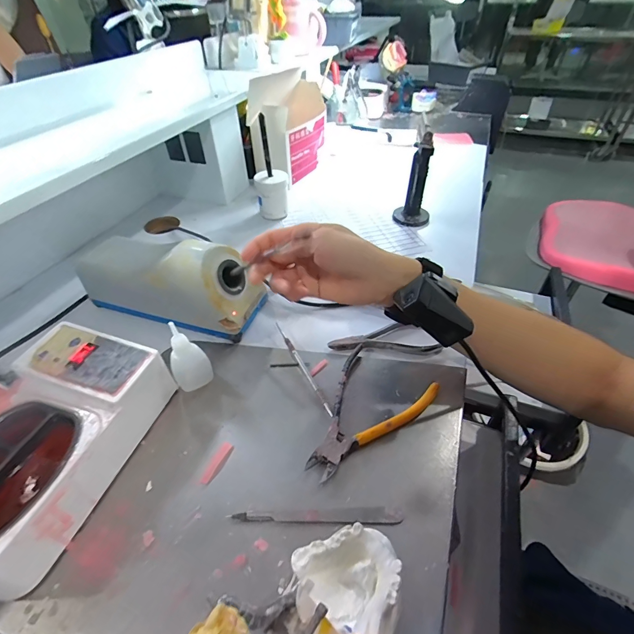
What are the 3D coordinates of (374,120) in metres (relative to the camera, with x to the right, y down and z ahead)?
(0.178, -0.603, 1.087)

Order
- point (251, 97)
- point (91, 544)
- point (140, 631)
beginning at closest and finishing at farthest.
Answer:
point (140, 631) < point (91, 544) < point (251, 97)

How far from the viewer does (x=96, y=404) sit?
0.292m

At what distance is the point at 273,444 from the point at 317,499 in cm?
6.2

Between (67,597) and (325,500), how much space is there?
0.190 meters

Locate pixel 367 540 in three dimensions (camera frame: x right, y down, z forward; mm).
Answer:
(33, 147, 233)

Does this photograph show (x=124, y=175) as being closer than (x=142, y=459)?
No

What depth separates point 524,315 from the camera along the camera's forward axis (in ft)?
1.136

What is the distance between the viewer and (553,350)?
337mm

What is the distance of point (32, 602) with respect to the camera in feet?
0.805

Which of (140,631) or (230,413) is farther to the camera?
(230,413)

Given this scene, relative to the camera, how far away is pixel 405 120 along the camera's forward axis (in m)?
1.133

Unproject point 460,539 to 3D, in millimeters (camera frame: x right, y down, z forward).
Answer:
(160, 249, 396)

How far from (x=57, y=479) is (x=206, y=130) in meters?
0.542

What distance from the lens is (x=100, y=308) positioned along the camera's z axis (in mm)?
456

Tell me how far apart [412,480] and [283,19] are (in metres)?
0.933

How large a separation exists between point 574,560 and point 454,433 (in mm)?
1123

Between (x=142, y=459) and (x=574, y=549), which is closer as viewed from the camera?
(x=142, y=459)

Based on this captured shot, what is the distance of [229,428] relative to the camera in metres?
0.334

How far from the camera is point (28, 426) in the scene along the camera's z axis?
286 millimetres

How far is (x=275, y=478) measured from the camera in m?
0.295

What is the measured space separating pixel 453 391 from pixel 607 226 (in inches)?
48.99

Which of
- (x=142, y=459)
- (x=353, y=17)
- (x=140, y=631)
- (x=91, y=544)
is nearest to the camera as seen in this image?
(x=140, y=631)
